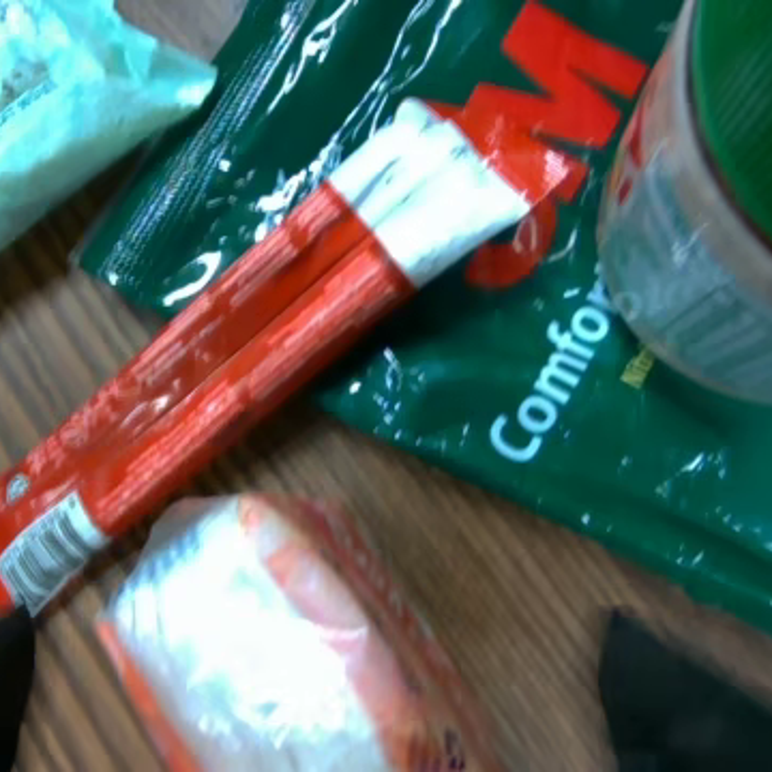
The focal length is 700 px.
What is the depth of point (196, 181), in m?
0.153
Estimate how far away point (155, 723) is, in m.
0.080
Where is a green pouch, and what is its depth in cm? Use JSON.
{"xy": [507, 382], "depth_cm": 13.5}
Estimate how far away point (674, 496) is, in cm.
12.7
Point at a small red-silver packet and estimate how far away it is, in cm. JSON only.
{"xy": [284, 665], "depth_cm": 7.7}
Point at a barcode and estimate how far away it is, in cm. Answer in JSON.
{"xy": [46, 558], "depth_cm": 14.9}
